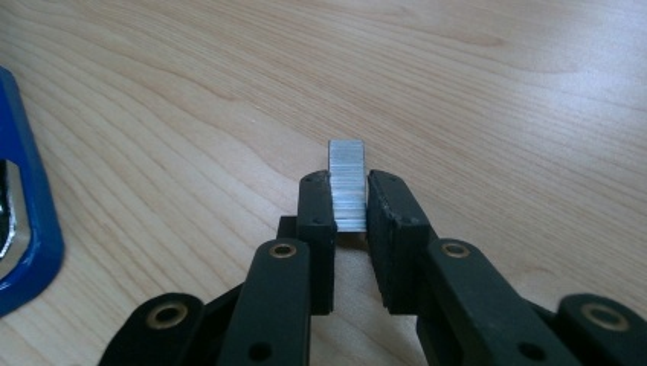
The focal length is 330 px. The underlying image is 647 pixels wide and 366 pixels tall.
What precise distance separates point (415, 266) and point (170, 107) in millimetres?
132

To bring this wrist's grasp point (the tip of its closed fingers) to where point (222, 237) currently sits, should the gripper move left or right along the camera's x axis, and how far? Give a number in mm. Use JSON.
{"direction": "left", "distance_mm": 45}

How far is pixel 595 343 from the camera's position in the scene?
0.05 metres

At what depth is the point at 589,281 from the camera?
0.328 ft

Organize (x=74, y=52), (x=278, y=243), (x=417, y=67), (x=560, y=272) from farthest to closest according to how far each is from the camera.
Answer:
(x=74, y=52) → (x=417, y=67) → (x=560, y=272) → (x=278, y=243)

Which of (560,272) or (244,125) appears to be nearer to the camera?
(560,272)

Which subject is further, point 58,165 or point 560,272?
point 58,165

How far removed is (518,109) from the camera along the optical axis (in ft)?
0.44

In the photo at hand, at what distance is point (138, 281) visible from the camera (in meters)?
0.11

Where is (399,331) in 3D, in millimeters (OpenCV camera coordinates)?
(23, 44, 98)

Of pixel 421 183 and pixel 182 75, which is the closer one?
pixel 421 183

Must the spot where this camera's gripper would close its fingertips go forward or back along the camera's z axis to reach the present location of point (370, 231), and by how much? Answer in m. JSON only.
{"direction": "back", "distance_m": 0.020}

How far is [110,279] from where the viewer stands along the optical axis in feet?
0.37

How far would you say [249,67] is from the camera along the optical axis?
6.37 inches

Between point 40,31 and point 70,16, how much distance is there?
19 millimetres

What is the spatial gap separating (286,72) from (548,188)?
0.12 m

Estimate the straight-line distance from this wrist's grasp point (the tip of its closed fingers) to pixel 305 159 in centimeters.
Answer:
2.9

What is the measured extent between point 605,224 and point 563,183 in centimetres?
1.8

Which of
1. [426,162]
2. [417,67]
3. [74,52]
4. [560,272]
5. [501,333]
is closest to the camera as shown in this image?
[501,333]

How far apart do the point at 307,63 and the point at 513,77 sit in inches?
3.66

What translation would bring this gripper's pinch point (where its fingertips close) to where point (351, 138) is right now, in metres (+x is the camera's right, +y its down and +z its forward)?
(0.003, -0.025, 0.023)

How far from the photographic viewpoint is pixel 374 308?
0.334 ft

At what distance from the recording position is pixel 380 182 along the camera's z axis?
0.09 meters

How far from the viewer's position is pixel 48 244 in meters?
0.12

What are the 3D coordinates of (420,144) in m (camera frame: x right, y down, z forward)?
(0.039, -0.015, 0.131)

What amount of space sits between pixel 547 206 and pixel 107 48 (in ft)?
0.73

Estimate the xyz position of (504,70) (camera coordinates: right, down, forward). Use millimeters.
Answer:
(81, -50, 147)
